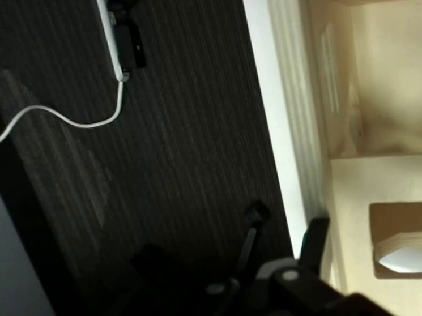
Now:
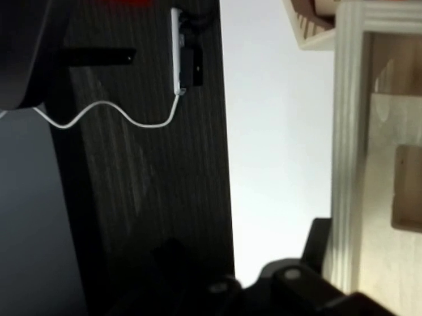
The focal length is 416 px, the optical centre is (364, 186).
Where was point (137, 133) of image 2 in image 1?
[83, 135]
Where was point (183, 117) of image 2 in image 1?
[132, 106]
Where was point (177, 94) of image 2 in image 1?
[120, 80]
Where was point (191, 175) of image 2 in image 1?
[155, 170]
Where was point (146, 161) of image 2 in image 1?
[100, 165]
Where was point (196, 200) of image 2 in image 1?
[165, 195]
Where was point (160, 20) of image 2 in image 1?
[82, 2]
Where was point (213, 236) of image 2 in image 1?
[193, 230]
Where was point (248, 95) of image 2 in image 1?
out of view
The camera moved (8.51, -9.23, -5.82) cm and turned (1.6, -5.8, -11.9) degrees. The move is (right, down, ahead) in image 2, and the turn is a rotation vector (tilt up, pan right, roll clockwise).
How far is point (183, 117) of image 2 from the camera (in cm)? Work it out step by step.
In image 1: (132, 106)
Lens distortion: small
Without the rotation = (132, 106) rotated by (-1.6, 5.8, 11.9) degrees = (204, 82)
Disparity in y = 82 - 117 = -35 px
Pixels from centre = 82 - 186 = -104 px
Depth = (focal length × move down - pixels from centre × move ahead) / disparity = (416 × (-9.23) - (-104) × (-5.82)) / (-35) = (-3839.68 - 605.28) / (-35) = -4444.96 / (-35) = 127.0 cm
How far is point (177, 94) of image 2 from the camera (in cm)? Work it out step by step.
In image 1: (120, 80)
Lens distortion: small
Without the rotation = (120, 80) rotated by (-1.6, 5.8, 11.9) degrees = (199, 56)
Disparity in y = 56 - 94 = -38 px
Pixels from centre = 56 - 186 = -130 px
Depth = (focal length × move down - pixels from centre × move ahead) / disparity = (416 × (-9.23) - (-130) × (-5.82)) / (-38) = (-3839.68 - 756.6) / (-38) = -4596.28 / (-38) = 121.0 cm
